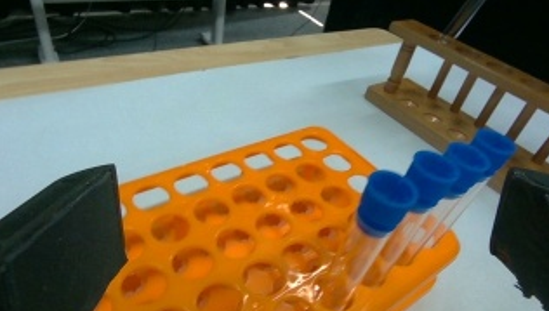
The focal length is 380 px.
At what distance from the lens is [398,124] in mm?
387

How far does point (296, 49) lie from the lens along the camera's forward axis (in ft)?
1.799

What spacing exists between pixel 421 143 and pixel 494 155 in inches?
8.69

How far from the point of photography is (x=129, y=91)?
0.353m

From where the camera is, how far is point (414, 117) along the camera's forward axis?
0.375m

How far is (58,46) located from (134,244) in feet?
5.949

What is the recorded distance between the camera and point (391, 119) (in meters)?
0.393

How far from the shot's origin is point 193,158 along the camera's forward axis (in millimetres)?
294

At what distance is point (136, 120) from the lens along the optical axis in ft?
1.052

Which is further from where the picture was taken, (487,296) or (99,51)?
(99,51)

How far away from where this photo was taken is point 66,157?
27.2 cm

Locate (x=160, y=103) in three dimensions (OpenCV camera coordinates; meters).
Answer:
(-0.105, -0.048, 0.347)

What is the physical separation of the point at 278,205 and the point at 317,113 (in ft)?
0.633

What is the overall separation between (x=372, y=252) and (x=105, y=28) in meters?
2.056

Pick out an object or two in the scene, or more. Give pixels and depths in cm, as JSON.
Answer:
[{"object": "rack", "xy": [251, 270], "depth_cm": 17.0}, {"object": "tubes", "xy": [424, 186], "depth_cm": 12.8}]

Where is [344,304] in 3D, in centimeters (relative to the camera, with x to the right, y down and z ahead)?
(3.0, 6.3, 15.8)

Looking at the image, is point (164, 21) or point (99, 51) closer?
point (99, 51)

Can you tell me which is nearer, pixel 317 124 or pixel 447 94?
pixel 317 124
